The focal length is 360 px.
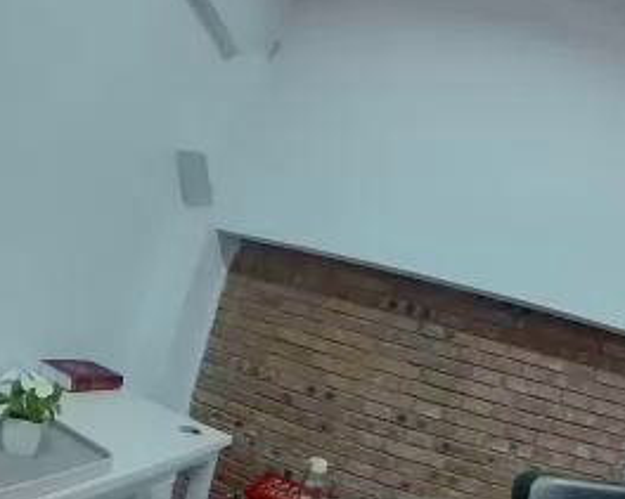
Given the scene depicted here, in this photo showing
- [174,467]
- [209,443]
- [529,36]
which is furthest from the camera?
[529,36]

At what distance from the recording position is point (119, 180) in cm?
113.7

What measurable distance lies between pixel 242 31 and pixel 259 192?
0.701m

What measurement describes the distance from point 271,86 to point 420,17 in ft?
2.512

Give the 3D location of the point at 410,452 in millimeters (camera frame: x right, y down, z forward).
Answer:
(348, 733, 1116)

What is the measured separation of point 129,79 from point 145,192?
38.1cm

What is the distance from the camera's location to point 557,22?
54.86 inches

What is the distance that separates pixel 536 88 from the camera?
130.3 cm

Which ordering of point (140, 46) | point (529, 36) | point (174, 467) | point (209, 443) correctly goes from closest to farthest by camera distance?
point (174, 467)
point (209, 443)
point (140, 46)
point (529, 36)

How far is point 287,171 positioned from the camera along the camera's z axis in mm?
1438

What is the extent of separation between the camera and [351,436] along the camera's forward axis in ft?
3.904

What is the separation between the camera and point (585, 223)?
3.585 ft

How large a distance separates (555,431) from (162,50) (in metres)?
1.945

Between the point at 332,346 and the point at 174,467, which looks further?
the point at 332,346

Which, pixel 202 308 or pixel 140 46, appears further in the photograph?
pixel 202 308

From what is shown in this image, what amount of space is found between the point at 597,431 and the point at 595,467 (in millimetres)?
141

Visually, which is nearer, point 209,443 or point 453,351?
point 209,443

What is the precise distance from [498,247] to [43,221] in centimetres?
140.5

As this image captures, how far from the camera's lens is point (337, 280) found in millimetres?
1404

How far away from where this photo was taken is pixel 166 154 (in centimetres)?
131.4

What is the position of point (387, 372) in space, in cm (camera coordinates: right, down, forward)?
(27.2, 45.1, 123.7)

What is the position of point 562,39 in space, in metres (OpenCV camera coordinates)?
(1.100, -1.042, 1.358)

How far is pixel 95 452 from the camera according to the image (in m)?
0.542
